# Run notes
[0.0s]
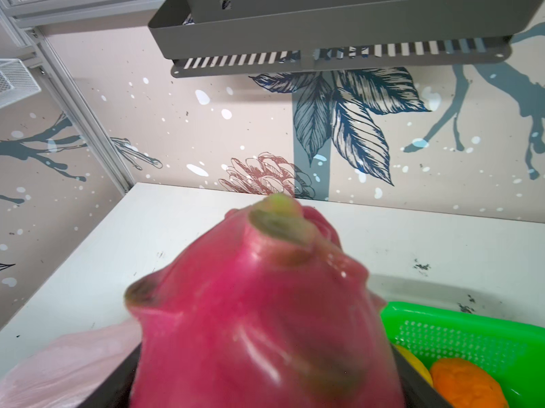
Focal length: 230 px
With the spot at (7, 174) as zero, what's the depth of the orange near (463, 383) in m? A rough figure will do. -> approximately -0.20 meters
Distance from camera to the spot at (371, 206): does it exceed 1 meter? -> no
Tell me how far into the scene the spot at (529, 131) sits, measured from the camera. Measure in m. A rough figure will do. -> approximately 0.40 meters
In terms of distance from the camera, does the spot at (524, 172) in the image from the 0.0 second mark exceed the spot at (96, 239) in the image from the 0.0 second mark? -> no
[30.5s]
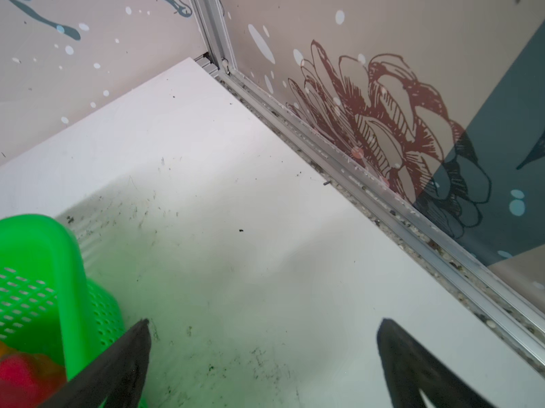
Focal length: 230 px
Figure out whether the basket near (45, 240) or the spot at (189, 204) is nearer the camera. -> the basket near (45, 240)
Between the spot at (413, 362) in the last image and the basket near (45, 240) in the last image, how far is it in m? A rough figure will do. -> approximately 0.21 meters
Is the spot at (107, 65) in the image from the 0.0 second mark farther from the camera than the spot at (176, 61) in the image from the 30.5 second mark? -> yes
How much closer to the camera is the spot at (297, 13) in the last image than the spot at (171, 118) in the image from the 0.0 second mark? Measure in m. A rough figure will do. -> 0.32 meters
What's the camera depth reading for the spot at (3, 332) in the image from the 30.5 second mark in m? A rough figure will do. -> approximately 0.20 meters
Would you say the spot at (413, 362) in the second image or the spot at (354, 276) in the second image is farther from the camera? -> the spot at (354, 276) in the second image
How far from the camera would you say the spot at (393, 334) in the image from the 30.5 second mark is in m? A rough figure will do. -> approximately 0.08 meters
